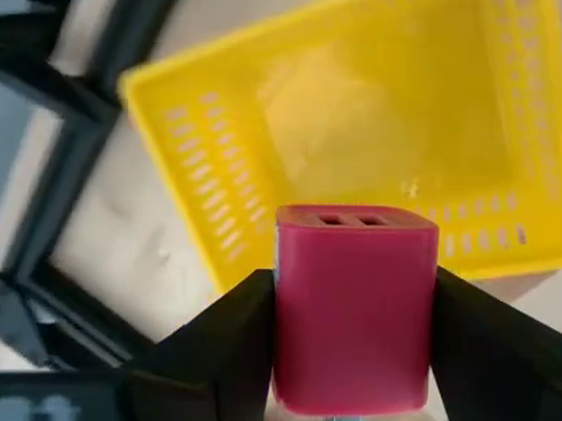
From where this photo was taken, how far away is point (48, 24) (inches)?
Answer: The depth is 9.3 inches.
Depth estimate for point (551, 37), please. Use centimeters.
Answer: Maybe 13.3 centimeters.
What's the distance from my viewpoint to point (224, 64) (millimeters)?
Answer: Roughly 198 millimeters from the viewpoint.
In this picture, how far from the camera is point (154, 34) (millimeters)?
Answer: Roughly 219 millimeters.
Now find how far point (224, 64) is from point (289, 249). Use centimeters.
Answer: My estimate is 13.4 centimeters.
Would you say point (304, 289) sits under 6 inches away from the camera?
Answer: yep
